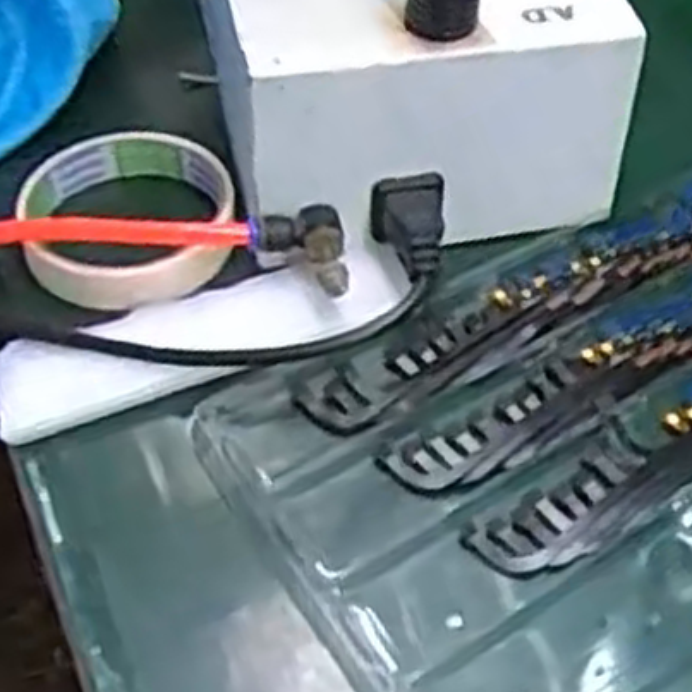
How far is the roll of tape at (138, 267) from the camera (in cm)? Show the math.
Endpoints: (14, 216), (235, 216)
Actual size ≈ 9.1 cm
Size in the image = 235 − 14 = 221 px
Focal length ≈ 1240 px
Depth = focal length × actual size ÷ size in the image = 1240 × 9.1 ÷ 221 = 51.1 cm
